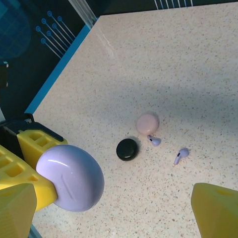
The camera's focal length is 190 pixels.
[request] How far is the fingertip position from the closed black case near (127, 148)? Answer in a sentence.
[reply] The distance from the fingertips to the closed black case near (127, 148) is 31.7 cm.
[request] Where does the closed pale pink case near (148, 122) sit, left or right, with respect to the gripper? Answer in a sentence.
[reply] The side of the gripper that the closed pale pink case near (148, 122) is on is the right.
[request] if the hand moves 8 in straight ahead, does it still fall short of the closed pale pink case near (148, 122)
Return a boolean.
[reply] True
